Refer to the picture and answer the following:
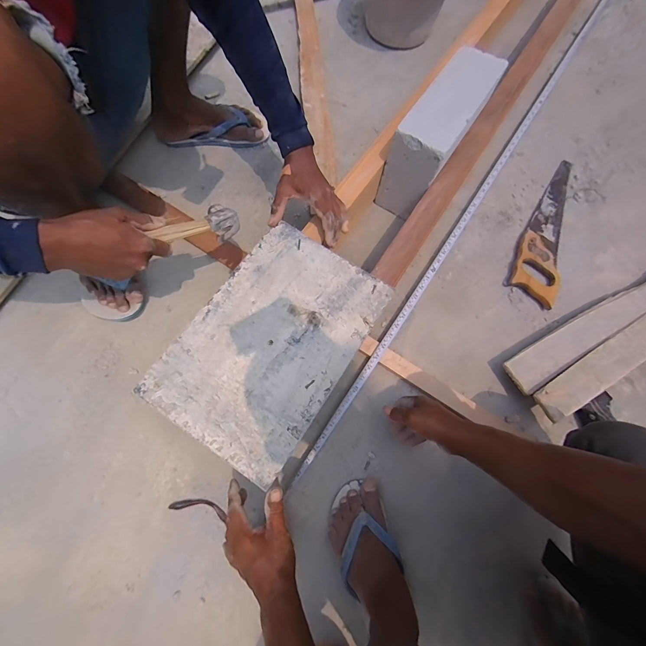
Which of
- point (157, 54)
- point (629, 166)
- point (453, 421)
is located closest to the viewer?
point (453, 421)

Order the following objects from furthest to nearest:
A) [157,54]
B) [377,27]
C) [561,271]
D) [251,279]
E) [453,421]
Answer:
[377,27] → [561,271] → [157,54] → [251,279] → [453,421]

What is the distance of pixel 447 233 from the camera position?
72.4 cm

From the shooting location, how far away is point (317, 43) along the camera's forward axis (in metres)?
0.866

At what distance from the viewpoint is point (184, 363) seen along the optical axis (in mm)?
473

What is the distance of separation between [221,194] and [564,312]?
2.626 feet

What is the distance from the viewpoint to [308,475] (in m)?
0.562

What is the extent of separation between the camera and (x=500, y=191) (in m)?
0.765

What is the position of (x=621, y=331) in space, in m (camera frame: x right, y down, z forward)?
(0.573, 0.016, 0.605)

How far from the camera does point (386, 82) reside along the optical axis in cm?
86.2

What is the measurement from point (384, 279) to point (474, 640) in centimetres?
61.7

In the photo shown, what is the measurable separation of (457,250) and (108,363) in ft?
2.506

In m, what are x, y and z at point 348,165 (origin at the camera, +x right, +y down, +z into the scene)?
(0.061, -0.382, 0.764)

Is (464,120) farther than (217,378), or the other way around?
(464,120)

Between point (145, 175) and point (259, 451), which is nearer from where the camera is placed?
point (259, 451)

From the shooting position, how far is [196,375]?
0.469 m

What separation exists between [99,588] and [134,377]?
0.338 m

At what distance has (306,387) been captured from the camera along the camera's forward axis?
1.539 ft

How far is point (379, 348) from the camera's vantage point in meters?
0.617

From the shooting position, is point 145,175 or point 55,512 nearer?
point 55,512

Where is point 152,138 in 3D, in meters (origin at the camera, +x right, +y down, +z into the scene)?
(-0.419, -0.453, 0.775)

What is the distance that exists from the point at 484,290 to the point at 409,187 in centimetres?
27.6

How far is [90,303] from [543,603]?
942mm
